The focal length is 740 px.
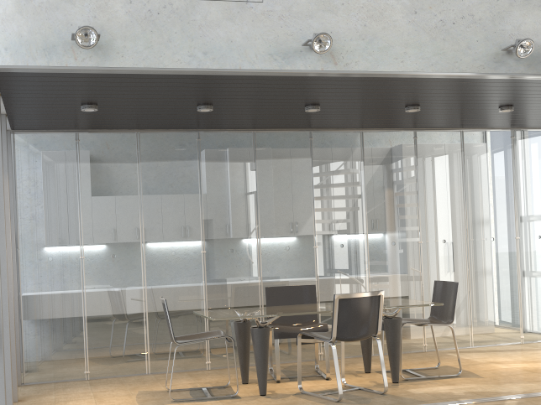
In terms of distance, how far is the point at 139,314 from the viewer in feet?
26.5

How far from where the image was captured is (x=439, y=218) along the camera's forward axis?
918 centimetres

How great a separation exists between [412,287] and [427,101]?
2.55m

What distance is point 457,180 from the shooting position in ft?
30.5

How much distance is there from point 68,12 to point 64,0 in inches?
3.5

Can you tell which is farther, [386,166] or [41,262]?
[386,166]

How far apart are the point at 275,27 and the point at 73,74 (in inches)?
62.0

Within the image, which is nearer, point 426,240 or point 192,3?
point 192,3

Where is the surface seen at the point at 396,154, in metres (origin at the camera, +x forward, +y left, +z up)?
(9.06, -1.50, 0.57)

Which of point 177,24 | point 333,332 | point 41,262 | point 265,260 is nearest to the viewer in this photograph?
point 177,24

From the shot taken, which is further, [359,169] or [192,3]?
[359,169]

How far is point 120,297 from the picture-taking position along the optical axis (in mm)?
8004

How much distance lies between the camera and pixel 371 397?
645 centimetres

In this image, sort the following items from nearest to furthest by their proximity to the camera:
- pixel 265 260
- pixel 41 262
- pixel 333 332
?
1. pixel 333 332
2. pixel 41 262
3. pixel 265 260

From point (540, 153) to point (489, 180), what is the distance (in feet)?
2.68

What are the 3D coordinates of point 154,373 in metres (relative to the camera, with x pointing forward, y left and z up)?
(8.07, 1.28, -1.89)

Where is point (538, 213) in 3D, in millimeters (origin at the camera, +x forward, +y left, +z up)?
(9582, -3364, -145)

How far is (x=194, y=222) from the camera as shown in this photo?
827cm

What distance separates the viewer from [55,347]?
7.76 meters

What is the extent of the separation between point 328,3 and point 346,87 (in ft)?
2.78

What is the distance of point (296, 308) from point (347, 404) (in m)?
1.22

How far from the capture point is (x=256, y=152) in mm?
8596

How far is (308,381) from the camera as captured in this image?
7.28 m
